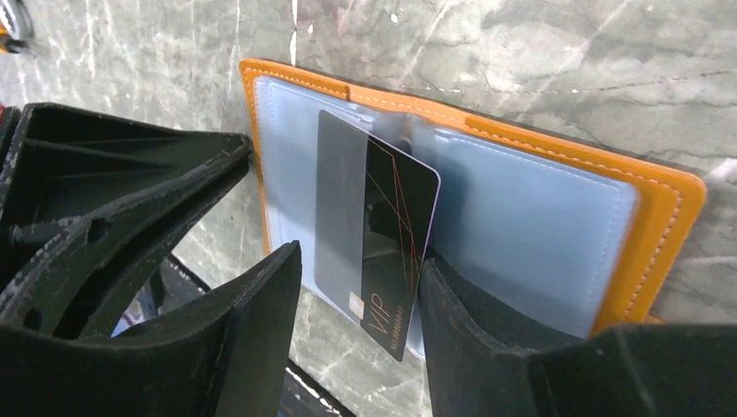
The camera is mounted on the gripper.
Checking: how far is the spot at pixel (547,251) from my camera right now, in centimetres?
11.6
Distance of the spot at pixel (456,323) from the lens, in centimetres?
7.9
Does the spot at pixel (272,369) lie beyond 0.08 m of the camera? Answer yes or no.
yes
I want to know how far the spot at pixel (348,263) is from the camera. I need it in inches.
6.6
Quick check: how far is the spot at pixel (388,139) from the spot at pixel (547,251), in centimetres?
5.8
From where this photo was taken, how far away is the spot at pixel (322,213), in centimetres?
17.0
